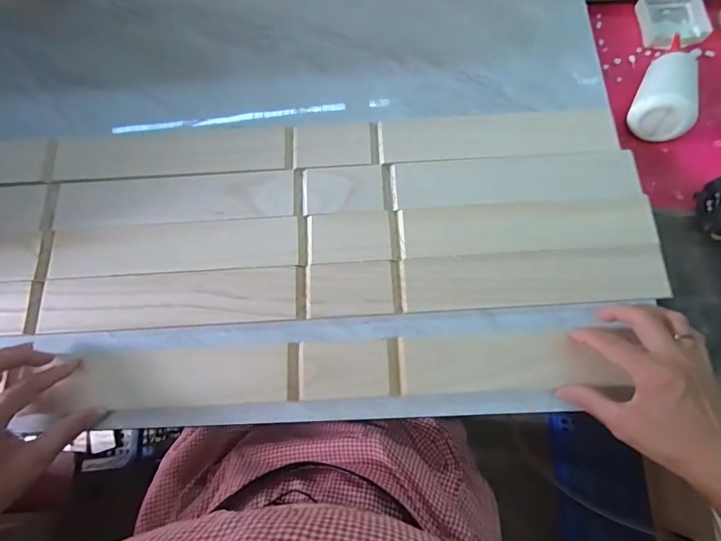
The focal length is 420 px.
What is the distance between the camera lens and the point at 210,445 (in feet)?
1.536

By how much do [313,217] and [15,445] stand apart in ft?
1.088

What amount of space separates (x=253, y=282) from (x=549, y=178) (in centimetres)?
34.8

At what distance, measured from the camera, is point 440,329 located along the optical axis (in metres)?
0.426

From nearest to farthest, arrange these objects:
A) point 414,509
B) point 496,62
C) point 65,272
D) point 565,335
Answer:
point 414,509 < point 565,335 < point 65,272 < point 496,62

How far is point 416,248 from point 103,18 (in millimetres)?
522

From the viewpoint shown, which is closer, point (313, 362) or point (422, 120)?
point (313, 362)

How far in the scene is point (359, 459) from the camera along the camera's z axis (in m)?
0.404

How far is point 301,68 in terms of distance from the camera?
523 millimetres

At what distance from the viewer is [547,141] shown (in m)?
0.477

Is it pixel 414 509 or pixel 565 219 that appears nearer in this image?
pixel 414 509

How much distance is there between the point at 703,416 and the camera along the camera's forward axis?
30.7 centimetres

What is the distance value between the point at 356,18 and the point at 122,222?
0.386m

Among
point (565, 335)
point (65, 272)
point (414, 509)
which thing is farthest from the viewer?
point (65, 272)

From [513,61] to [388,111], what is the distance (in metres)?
0.170

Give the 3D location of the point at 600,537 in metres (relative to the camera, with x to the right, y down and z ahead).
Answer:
(0.459, 0.509, 0.776)

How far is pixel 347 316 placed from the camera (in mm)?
425

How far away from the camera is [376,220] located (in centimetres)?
45.5

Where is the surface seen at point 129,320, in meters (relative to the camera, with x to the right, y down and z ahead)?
(-0.239, 0.052, 0.440)

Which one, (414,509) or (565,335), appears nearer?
(414,509)

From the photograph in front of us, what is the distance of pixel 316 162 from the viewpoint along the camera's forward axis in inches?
19.04

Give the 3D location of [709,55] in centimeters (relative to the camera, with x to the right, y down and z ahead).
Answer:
(45.0, -27.7, 51.9)

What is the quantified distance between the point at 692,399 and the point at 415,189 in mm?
313
